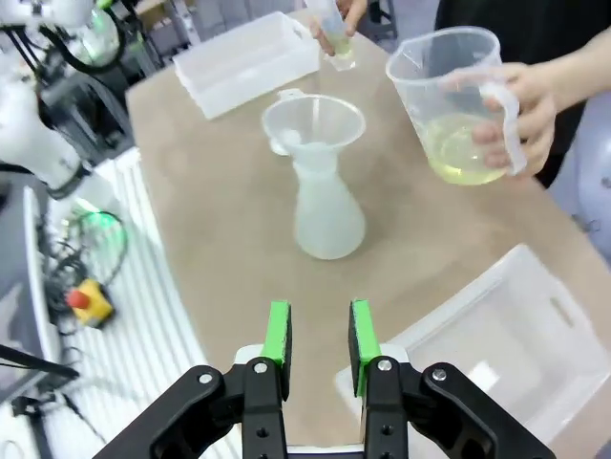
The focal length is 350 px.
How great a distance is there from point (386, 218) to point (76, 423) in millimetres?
749

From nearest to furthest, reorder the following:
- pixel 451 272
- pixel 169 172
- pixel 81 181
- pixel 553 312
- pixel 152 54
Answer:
pixel 553 312 → pixel 451 272 → pixel 169 172 → pixel 81 181 → pixel 152 54

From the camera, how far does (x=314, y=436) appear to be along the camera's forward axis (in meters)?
0.377

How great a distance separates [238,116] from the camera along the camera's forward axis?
670 mm

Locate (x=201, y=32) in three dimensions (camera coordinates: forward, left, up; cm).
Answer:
(253.1, 90.9, 172.2)

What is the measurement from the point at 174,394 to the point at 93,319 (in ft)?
2.251

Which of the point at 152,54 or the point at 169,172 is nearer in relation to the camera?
the point at 169,172

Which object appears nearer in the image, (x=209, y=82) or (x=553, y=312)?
(x=553, y=312)

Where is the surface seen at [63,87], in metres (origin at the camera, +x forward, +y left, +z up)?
(1.319, 1.224, 0.729)

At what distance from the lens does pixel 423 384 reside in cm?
9.3

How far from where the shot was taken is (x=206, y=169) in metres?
0.613

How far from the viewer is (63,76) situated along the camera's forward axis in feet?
4.325

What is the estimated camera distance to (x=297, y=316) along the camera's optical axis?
0.459 meters

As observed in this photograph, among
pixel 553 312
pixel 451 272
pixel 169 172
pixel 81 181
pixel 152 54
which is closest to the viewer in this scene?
pixel 553 312

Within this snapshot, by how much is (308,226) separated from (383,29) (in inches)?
94.51

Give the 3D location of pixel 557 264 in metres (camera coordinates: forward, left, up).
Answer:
(0.425, -0.373, -0.046)

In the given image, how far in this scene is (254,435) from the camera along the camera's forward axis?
0.076 metres

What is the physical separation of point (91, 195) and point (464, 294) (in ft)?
2.666

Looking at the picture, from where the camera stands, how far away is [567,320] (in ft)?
1.253

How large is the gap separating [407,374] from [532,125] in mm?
253

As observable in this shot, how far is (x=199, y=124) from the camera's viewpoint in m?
0.680

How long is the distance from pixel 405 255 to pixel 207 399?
0.422 metres

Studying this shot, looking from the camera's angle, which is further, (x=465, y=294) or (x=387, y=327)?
(x=387, y=327)
